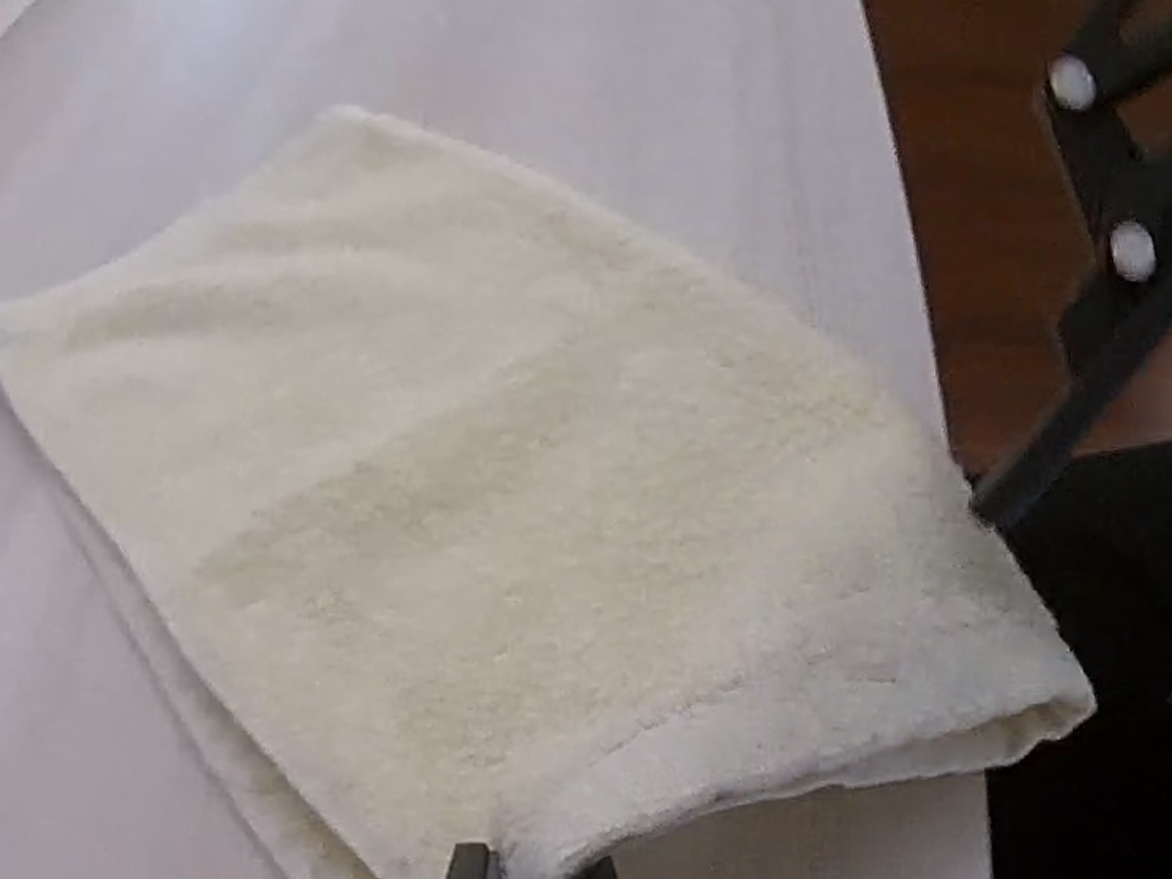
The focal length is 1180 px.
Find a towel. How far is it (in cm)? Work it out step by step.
Position in the image: (478, 515)
Edge pixels: (203, 755), (802, 323)
Apparent size = sqrt((802 - 203)^2 + (755 - 323)^2) = 739 px
True size: about 14.7 cm
Depth = focal length * true size / apparent size = 1180 * 14.7 / 739 = 23.5 cm
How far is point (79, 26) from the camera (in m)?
0.480
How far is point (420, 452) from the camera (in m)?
0.234
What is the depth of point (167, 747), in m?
0.216
